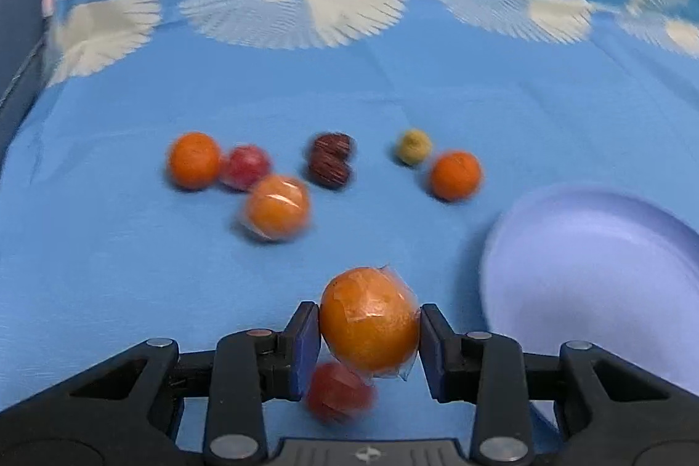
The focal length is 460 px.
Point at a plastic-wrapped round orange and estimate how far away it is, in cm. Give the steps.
Pixel: (369, 317)
Endpoints: (369, 267), (369, 376)
Size in pixels = 376 - 267 = 109 px
Real size ≈ 3.6 cm
Depth = focal length · real size / size in pixels = 460 · 3.6 / 109 = 15.2 cm
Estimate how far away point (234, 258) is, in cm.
26.1
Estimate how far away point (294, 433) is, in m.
0.191
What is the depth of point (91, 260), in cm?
24.3
